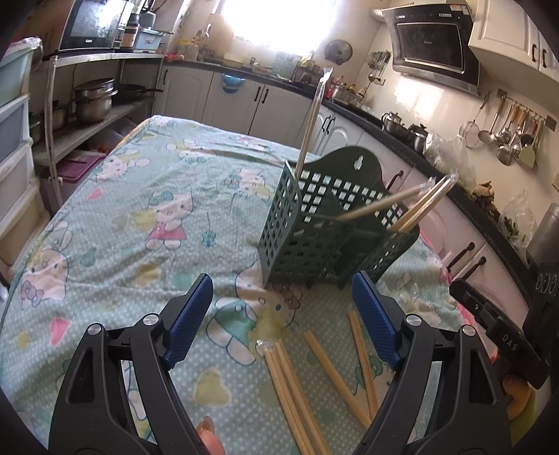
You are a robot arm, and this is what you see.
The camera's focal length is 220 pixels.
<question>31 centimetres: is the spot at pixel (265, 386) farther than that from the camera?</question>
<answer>No.</answer>
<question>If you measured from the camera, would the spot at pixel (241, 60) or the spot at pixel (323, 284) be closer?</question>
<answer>The spot at pixel (323, 284).</answer>
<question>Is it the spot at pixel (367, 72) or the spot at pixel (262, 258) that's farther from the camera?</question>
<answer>The spot at pixel (367, 72).</answer>
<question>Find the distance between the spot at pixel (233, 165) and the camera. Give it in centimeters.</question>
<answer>43.4 centimetres.</answer>
